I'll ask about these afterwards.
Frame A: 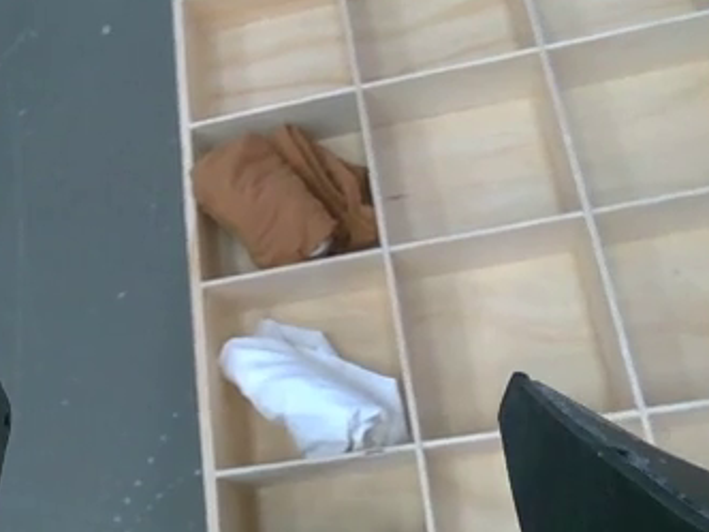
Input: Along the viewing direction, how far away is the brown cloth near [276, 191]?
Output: 47.9 centimeters.
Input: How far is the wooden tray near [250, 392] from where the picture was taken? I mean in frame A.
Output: 46.7 centimeters.
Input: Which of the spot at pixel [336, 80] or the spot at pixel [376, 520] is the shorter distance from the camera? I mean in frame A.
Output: The spot at pixel [376, 520].
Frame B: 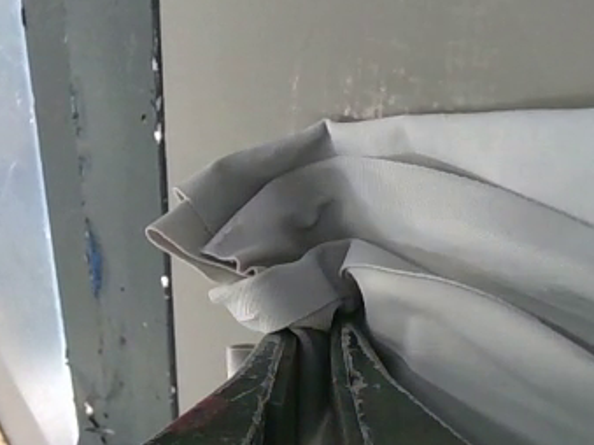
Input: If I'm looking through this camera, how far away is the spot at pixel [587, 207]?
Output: 9.8 centimeters.
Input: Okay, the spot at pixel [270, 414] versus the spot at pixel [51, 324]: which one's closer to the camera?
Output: The spot at pixel [270, 414].
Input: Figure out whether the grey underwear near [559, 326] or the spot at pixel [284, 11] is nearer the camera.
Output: The grey underwear near [559, 326].
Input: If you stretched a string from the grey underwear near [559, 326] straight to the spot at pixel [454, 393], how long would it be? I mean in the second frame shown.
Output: 2.3 centimeters.
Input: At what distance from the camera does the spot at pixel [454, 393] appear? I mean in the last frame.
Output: 11.7 centimeters.
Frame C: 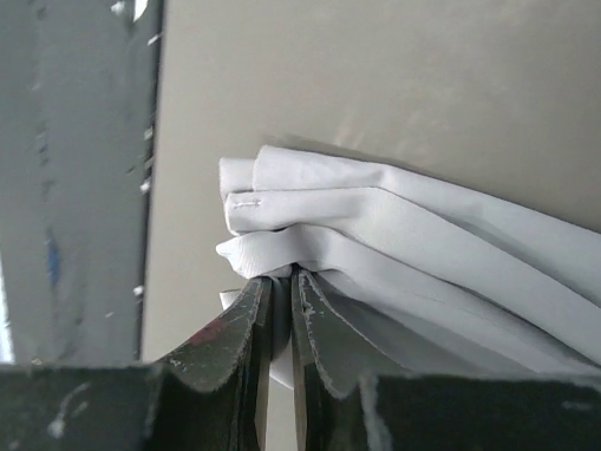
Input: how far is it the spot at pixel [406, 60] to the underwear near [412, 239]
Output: 4.5 centimeters.
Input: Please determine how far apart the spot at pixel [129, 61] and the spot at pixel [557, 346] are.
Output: 16.1 centimeters.
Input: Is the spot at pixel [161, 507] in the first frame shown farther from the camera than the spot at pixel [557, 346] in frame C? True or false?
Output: True.
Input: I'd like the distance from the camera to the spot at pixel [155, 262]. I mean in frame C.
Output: 19.7 centimeters.
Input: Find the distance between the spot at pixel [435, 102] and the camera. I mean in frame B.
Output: 12.5 centimeters.
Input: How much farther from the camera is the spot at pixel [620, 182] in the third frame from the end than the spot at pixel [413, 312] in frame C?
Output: 38.4 centimeters.
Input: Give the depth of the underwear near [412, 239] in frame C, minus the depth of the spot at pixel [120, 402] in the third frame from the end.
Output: -38.8 centimeters.
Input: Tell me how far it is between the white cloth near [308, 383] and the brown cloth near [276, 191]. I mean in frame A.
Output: 11.1 centimeters.
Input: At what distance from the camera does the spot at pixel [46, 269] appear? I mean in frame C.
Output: 24.3 centimeters.
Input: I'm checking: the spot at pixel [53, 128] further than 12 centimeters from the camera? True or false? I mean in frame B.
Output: True.
